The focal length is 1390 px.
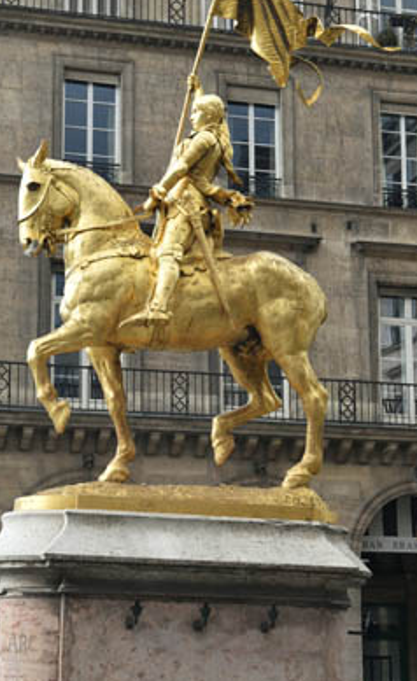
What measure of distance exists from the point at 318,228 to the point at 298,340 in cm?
2194

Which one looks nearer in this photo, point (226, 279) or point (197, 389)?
point (226, 279)

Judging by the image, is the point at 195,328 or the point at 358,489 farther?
the point at 358,489

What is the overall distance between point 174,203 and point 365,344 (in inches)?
860

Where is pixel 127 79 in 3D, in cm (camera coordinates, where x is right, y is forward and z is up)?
(-188, 3227, 601)

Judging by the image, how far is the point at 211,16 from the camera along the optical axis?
11.6 metres

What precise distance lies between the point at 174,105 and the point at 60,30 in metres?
3.11

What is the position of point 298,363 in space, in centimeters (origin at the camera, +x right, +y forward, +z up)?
(71, 1101, -18)

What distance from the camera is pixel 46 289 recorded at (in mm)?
30554

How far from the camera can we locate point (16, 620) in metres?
9.32

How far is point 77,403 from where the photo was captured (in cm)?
2967

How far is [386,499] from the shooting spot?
31.5m

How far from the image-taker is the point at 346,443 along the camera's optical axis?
1225 inches

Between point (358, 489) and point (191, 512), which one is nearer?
point (191, 512)

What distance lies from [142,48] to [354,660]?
14.8 m

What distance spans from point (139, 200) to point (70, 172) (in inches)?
809

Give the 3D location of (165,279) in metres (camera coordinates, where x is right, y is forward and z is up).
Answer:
(-0.32, 10.51, 0.46)

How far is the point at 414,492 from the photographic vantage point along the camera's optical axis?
31962mm

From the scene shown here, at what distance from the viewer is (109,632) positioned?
9188 mm

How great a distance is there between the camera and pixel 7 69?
3140 centimetres

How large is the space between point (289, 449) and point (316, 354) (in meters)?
2.44
